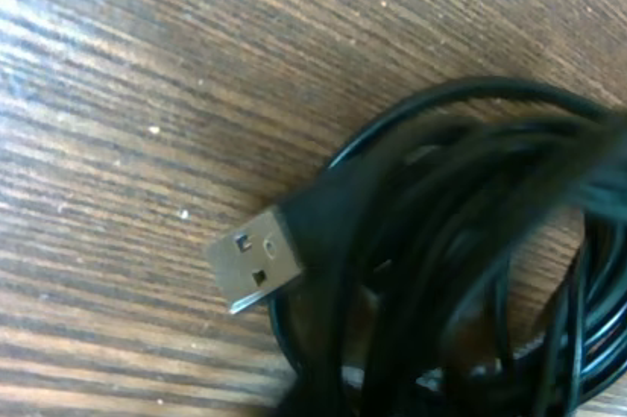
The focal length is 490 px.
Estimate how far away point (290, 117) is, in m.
0.085
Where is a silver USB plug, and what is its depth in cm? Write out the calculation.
Pixel: (252, 257)
Edge pixels: (215, 282), (289, 240)
Size in pixels = √((289 − 215)² + (282 − 240)²) = 85 px
Real size ≈ 1.5 cm
Depth = focal length × real size / size in pixels = 490 × 1.5 / 85 = 8.6 cm
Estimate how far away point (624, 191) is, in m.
0.102
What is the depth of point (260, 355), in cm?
9.9
